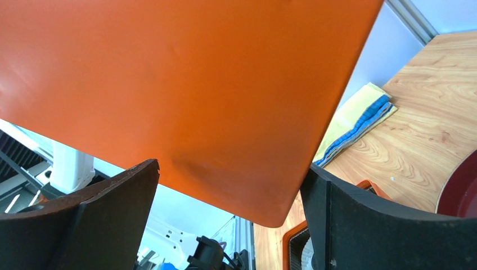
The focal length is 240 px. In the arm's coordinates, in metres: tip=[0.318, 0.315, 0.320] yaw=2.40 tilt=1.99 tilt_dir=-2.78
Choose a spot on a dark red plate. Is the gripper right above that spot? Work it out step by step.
Dark red plate: pixel (458, 198)
Going straight down, the gripper lands: below the picture
Offset right in the picture ≈ 0.134 m
Offset up in the picture ≈ 0.143 m
Picture right, in the arm's axes = (cos(yaw), sin(yaw)) = (cos(2.40), sin(2.40)) = (-0.737, 0.675)
Picture up, in the arm's axes = (-sin(yaw), cos(yaw)) = (-0.675, -0.737)
Move = offset right · picture right + offset up · picture up = 0.134 · (-0.737, 0.675) + 0.143 · (-0.675, -0.737) = (-0.195, -0.015) m
Target = tip + move = (0.318, 0.315) + (-0.195, -0.015) = (0.123, 0.300) m
Length of the move = √((-0.195)² + (-0.015)²) = 0.196 m
Lined up (within 0.02 m)? 0.196 ≥ 0.02, so no
